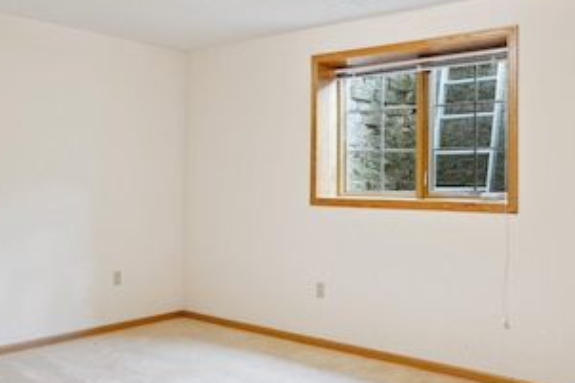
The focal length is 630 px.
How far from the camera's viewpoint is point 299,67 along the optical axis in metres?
4.75

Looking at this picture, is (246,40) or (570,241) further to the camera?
(246,40)

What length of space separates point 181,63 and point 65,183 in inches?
60.7

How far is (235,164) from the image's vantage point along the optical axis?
17.0 ft

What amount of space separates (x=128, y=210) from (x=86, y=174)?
1.58 feet

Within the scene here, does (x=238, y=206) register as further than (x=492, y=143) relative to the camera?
Yes

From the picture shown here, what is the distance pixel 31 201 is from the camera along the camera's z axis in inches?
178

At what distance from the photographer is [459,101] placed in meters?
4.08

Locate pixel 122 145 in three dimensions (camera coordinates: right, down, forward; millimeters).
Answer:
(-1330, -368, 5130)

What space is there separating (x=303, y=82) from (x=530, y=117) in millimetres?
1759

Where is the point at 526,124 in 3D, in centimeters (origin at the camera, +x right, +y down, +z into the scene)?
(139, -39, 360)

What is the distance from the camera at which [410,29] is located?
4.12 meters

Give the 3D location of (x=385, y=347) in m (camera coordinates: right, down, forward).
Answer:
(0.67, 1.06, 4.21)

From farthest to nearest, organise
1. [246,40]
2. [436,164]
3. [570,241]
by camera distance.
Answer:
[246,40] → [436,164] → [570,241]

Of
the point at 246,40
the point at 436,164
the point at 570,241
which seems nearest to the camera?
the point at 570,241

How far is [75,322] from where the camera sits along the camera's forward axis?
4.78m

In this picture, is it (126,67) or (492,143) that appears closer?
(492,143)

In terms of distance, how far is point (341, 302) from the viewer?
4460 mm

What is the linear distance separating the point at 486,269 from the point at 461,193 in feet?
1.83

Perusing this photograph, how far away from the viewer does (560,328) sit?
3448 millimetres

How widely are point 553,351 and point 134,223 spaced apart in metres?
3.33

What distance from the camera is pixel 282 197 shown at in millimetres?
4847

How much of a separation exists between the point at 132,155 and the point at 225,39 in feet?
3.99
